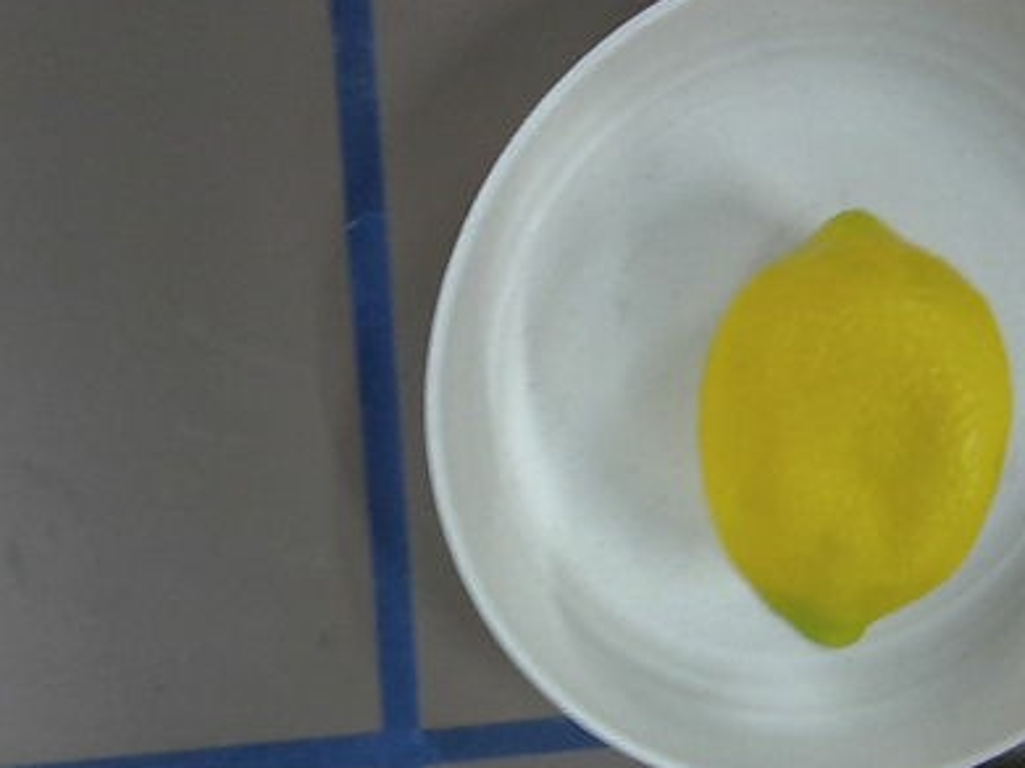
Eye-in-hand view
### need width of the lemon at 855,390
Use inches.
approx. 2.8 in

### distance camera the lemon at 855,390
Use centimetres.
approx. 24.7 cm

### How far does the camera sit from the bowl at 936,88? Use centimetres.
approx. 28.6 cm

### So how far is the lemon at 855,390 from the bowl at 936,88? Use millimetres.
approx. 88 mm

